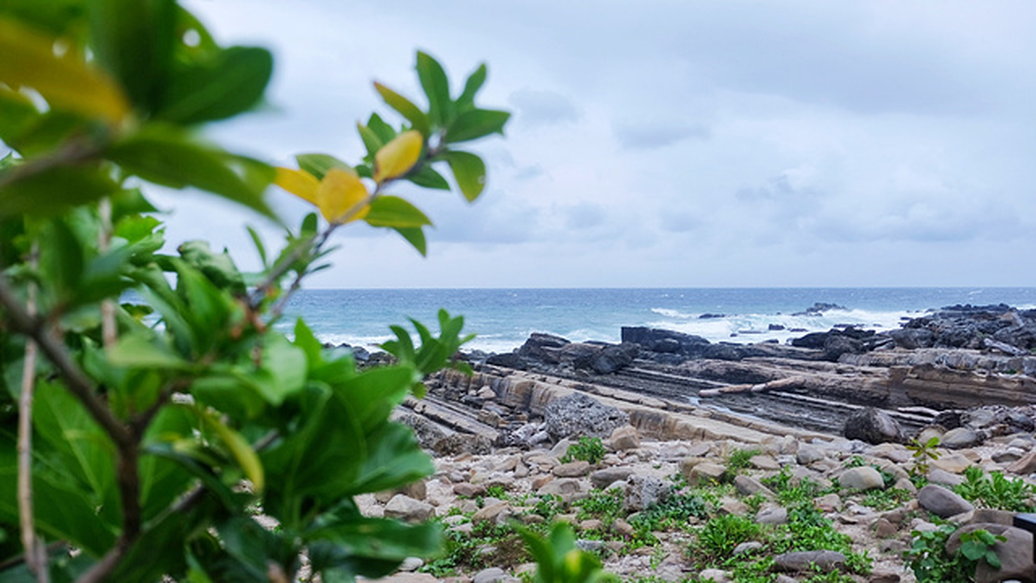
> Looking at this photo, is the yellow leaf at pixel column 240, row 452 or the green leaf at pixel column 193, row 165 farther from where the picture was taken?
It's the yellow leaf.
> Estimate how far the yellow leaf at pixel column 240, row 452 lies from the green leaf at pixel column 193, row 165 in the physical scene.
roughly 0.166m
